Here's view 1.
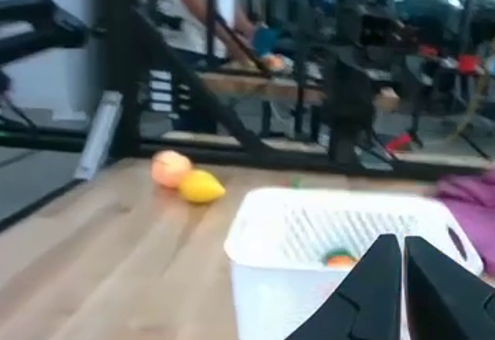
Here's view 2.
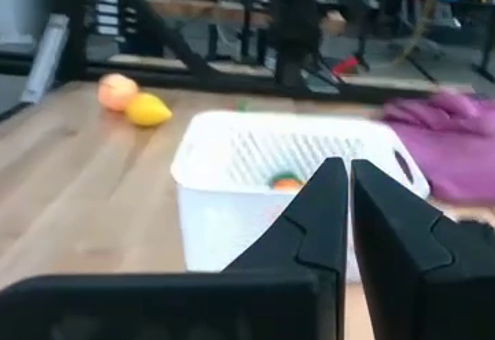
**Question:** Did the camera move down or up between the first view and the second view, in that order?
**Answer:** Down.

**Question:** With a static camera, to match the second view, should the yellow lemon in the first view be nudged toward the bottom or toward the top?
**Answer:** Toward the top.

